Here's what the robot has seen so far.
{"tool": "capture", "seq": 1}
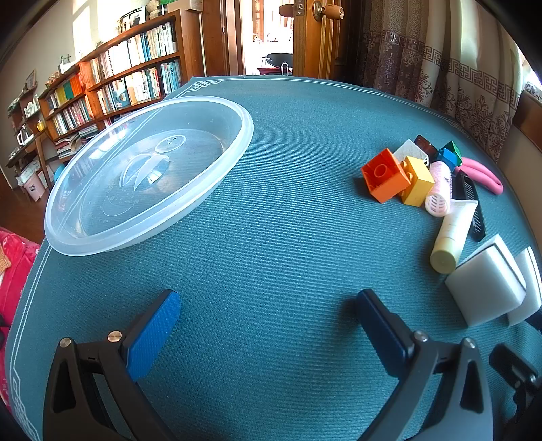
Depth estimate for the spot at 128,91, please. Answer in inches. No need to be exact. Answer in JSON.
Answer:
{"estimate_in": 33}
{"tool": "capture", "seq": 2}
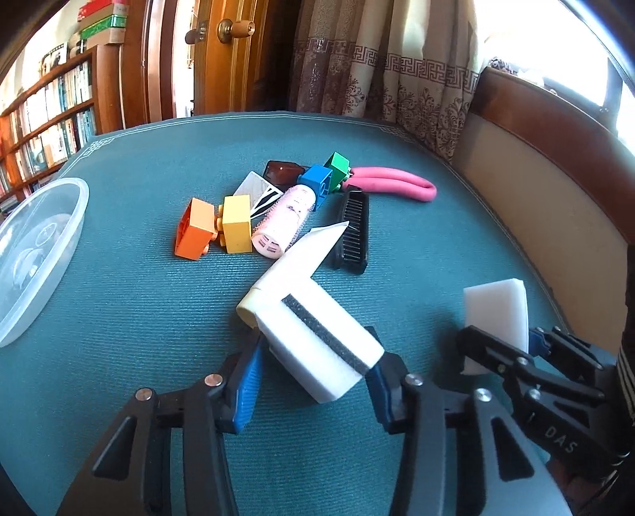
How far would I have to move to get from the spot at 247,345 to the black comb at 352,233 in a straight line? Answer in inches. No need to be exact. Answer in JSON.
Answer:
{"estimate_in": 5}
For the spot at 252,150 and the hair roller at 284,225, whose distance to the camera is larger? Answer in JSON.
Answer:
{"estimate": "spot at 252,150"}
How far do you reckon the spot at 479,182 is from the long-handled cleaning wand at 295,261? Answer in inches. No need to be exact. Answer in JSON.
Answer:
{"estimate_in": 16}
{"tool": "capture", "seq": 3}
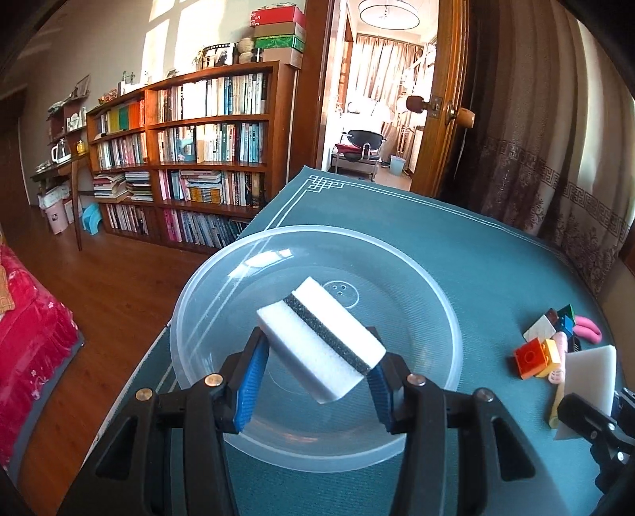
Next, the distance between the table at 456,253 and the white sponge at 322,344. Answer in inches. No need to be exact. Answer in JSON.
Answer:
{"estimate_in": 13}
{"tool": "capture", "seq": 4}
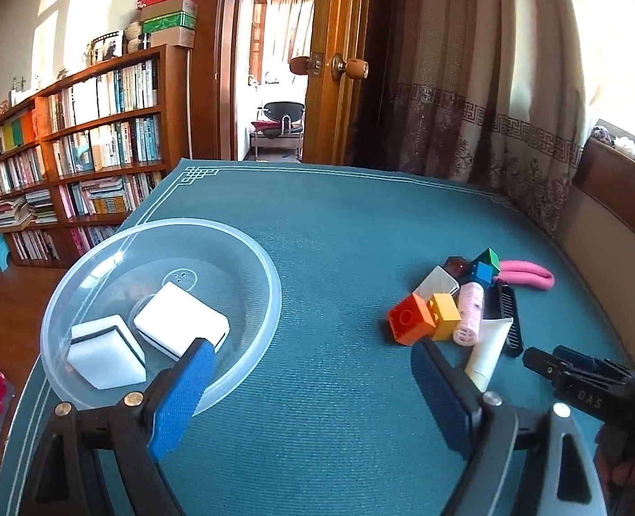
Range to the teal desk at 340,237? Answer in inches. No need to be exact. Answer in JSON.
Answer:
{"estimate_in": 13}
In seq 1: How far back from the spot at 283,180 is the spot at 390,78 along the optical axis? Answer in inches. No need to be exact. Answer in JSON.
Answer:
{"estimate_in": 11}
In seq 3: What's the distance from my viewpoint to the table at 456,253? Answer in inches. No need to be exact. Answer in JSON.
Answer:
{"estimate_in": 13}
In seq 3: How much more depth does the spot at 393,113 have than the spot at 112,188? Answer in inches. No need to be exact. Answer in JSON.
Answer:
{"estimate_in": 86}
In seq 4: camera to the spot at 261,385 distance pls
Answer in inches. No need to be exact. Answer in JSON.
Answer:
{"estimate_in": 7}
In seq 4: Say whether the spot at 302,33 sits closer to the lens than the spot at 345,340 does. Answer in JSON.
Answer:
{"estimate": false}
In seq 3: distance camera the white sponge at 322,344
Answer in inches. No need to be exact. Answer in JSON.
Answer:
{"estimate_in": 3}
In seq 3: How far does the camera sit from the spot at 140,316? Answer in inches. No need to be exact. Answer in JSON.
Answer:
{"estimate_in": 39}
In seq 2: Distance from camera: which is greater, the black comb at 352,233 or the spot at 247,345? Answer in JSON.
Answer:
{"estimate": "black comb at 352,233"}
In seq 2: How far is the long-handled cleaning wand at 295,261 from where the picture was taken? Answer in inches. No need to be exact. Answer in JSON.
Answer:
{"estimate_in": 6}
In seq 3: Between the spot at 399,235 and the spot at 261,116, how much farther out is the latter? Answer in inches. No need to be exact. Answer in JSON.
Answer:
{"estimate_in": 22}
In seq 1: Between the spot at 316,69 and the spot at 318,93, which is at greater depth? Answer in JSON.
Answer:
{"estimate": "spot at 316,69"}
